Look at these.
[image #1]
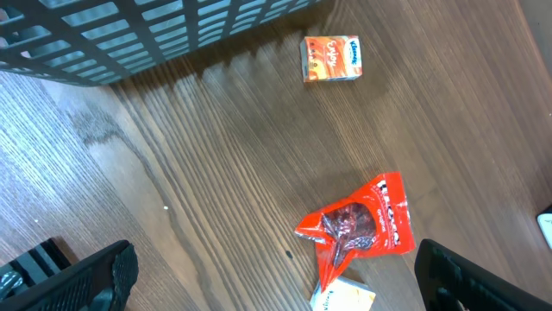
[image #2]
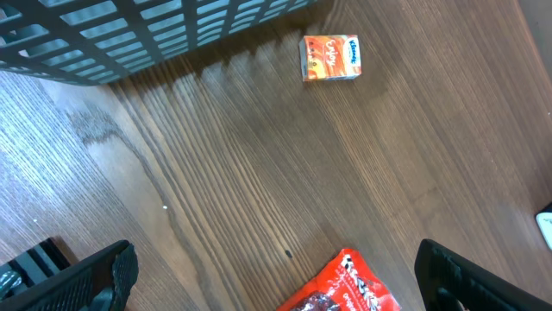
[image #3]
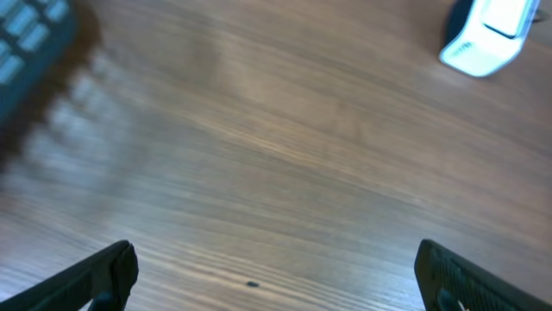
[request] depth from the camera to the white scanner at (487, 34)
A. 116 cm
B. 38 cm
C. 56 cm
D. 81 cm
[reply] B
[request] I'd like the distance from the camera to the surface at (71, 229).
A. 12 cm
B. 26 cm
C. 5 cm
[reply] B
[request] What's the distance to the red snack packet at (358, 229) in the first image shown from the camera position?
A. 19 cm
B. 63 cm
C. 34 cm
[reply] C
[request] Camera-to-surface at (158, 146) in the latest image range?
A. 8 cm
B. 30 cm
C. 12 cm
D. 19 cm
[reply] B
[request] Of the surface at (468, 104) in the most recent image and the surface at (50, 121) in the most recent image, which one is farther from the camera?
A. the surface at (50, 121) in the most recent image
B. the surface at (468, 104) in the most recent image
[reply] B
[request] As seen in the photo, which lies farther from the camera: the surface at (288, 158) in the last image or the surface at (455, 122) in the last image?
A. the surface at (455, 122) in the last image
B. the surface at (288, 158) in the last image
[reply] A
